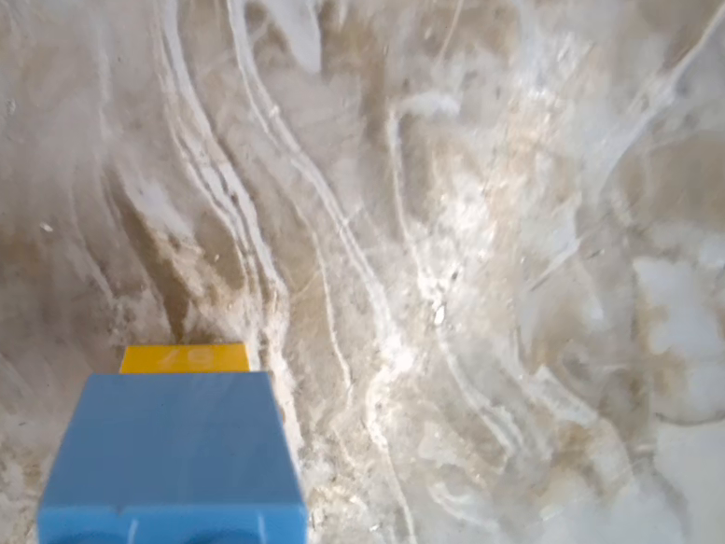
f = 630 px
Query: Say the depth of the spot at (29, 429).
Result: 155 millimetres
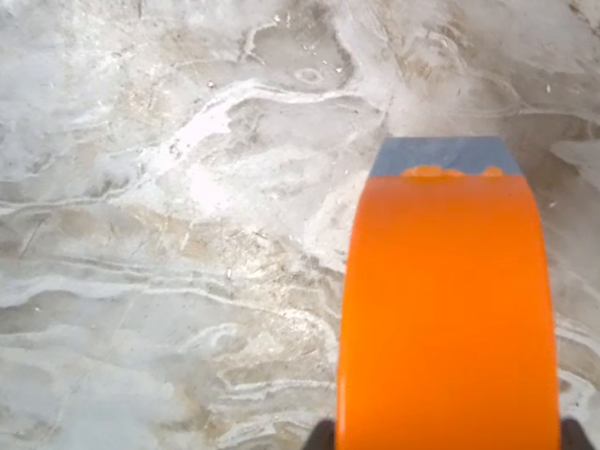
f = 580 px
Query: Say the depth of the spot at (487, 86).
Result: 194 millimetres
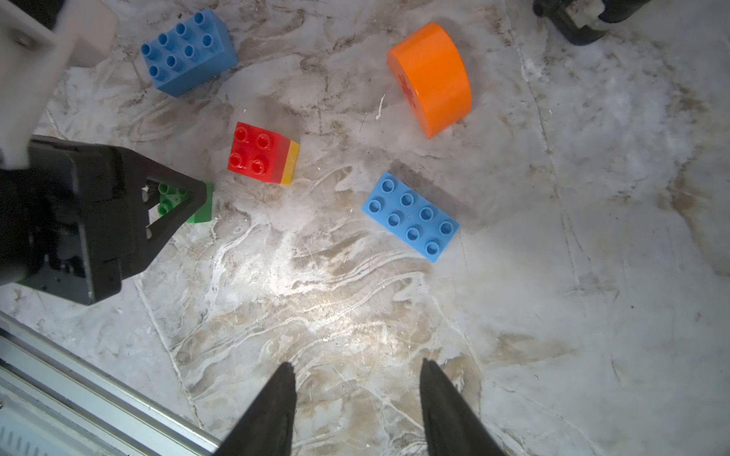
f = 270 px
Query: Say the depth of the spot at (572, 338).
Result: 206 millimetres
